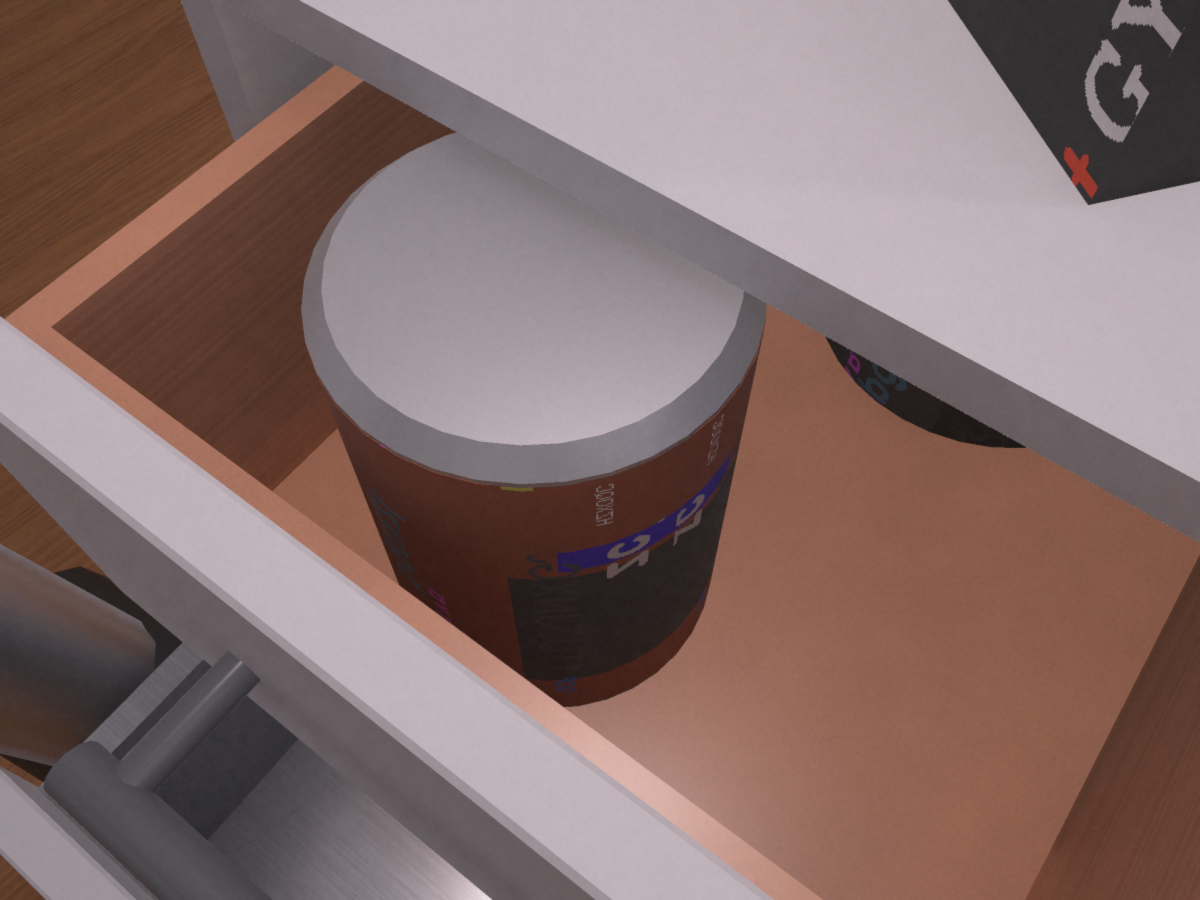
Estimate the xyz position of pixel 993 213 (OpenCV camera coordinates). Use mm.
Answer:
(57, -34, 156)

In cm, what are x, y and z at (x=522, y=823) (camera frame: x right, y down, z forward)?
(-0.9, 4.3, 12.4)

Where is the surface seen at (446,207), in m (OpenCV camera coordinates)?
(-0.025, -0.039, 0.175)

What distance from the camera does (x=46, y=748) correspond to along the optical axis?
39.2 cm

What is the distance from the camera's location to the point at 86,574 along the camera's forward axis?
0.47m

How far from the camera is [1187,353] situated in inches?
5.62

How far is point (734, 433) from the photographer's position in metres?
0.18

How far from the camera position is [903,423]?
28.4cm

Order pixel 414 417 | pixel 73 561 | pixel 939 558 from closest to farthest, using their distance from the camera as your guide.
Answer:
1. pixel 414 417
2. pixel 939 558
3. pixel 73 561

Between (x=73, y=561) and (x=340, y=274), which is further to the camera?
(x=73, y=561)

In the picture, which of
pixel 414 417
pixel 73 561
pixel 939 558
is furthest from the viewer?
pixel 73 561

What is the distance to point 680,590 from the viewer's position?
21.1cm

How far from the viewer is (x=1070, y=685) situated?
0.25 metres

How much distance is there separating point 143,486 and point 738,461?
6.43 inches

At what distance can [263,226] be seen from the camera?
0.22 meters

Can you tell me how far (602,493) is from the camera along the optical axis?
0.519 ft

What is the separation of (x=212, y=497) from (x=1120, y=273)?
0.13 meters

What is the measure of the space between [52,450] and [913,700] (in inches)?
7.27

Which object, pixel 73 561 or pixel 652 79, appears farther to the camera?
pixel 73 561

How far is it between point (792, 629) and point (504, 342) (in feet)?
0.41

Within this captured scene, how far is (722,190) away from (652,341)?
24 millimetres

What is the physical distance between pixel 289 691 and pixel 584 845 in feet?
0.23
